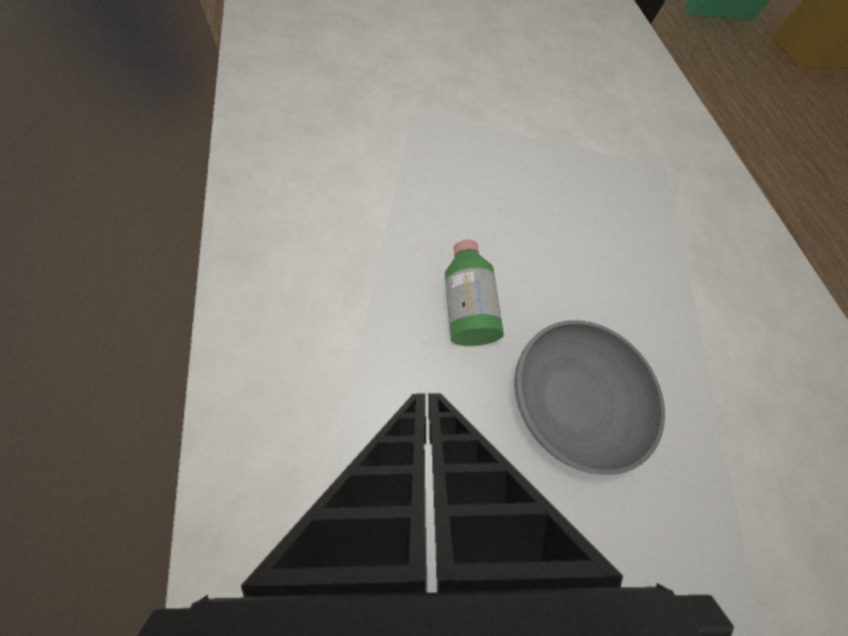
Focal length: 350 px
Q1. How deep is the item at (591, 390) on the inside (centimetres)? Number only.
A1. 4.0

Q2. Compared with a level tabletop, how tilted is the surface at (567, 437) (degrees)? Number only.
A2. 23

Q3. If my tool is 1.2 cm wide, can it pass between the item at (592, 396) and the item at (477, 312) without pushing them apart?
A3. Yes

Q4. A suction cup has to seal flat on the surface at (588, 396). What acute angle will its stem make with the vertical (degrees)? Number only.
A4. 0

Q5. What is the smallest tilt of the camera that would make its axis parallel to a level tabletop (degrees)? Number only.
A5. 65

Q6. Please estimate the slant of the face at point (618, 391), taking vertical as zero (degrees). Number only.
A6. 63

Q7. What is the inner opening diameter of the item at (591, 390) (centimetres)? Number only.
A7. 14.8

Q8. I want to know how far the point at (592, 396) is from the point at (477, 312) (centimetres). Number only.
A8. 17.1

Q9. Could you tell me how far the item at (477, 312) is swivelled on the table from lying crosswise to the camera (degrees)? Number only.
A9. 87

